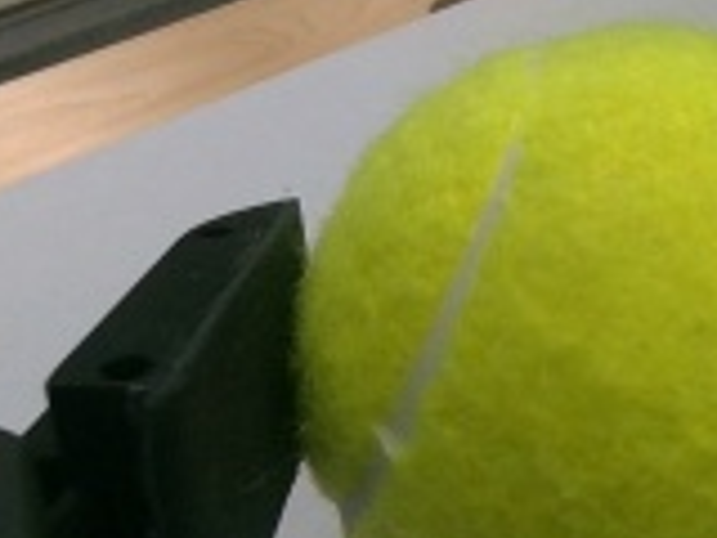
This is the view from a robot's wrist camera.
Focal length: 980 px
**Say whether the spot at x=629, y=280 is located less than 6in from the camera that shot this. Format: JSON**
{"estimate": true}

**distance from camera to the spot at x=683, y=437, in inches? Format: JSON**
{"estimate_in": 3}

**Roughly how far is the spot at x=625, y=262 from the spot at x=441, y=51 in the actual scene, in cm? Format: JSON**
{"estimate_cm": 41}

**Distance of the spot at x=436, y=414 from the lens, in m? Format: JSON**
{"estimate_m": 0.08}

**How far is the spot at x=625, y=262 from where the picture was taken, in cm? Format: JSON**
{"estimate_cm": 8}

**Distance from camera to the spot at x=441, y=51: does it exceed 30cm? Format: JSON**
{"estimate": true}

